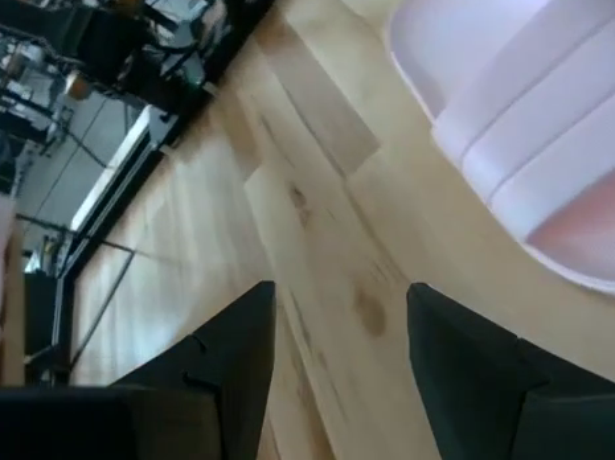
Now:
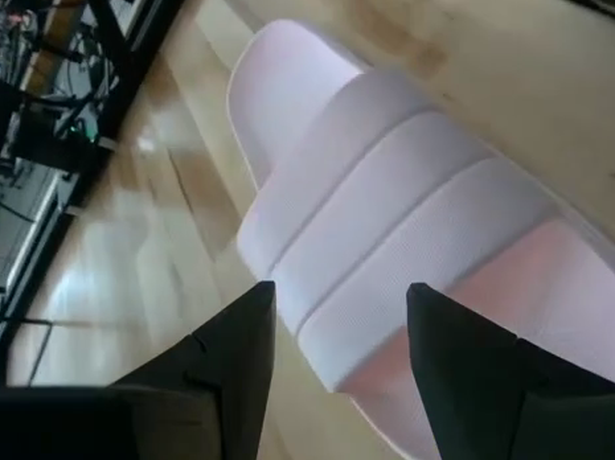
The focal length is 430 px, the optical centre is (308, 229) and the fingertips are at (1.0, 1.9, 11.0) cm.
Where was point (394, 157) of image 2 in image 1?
[610, 44]
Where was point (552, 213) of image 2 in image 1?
out of view
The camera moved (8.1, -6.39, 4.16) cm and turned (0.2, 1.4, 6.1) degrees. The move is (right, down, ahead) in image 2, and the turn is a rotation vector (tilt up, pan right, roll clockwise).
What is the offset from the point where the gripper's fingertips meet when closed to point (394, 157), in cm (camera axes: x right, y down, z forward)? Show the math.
Match in image 1: (610, 44)
Lens distortion: small
Without the rotation = (610, 44) rotated by (-0.2, -1.4, -6.1) degrees = (573, 19)
Disparity in x = 573 - 394 = 179 px
Pixels from centre = 573 - 308 = 265 px
Depth = (focal length * move right - pixels from centre * move ahead) / disparity = (430 * 8.1 - 265 * 4.16) / 179 = (3483 - 1102.4) / 179 = 2380.6 / 179 = 13.3 cm
Right of the camera = (x - centre x) * depth / focal length = (394 - 308) * 13.3 / 430 = 2.7 cm
Down from the camera = (y - centre y) * depth / focal length = (157 - 229) * 13.3 / 430 = -2.2 cm
From the fingertips = (right, down, depth) - fingertips = (2.7, -2.2, 13.3) - (1.0, 1.9, 11.0) = (1.7, -4.1, 2.3) cm
Would the fingertips close on that exact spot? no
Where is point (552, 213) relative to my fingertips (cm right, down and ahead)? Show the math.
Match in image 1: out of view, so can't triangulate
Depth by eye ≈ 11.2 cm
Right of the camera = (x - centre x) * depth / focal length = (552 - 308) * 11.2 / 430 = 6.4 cm
Down from the camera = (y - centre y) * depth / focal length = (213 - 229) * 11.2 / 430 = -0.4 cm
From the fingertips = (right, down, depth) - fingertips = (6.4, -0.4, 11.2) - (1.0, 1.9, 11.0) = (5.4, -2.3, 0.2) cm
Would the fingertips close on that exact spot? no
